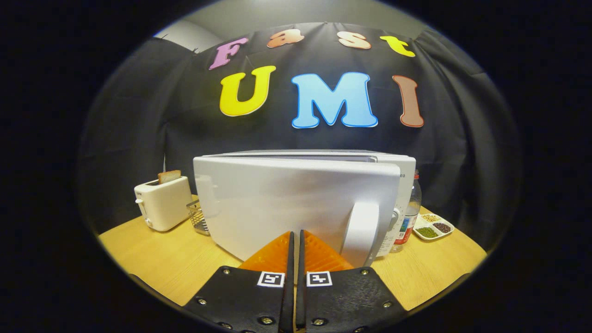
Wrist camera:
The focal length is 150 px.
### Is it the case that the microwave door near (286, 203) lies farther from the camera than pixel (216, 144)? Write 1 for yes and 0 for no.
0

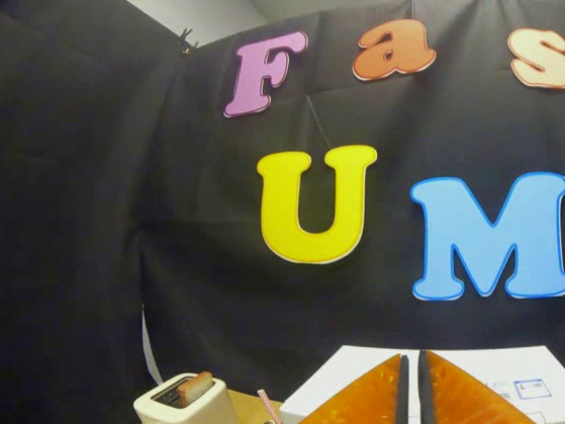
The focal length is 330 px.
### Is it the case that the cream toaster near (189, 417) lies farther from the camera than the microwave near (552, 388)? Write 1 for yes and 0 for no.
1

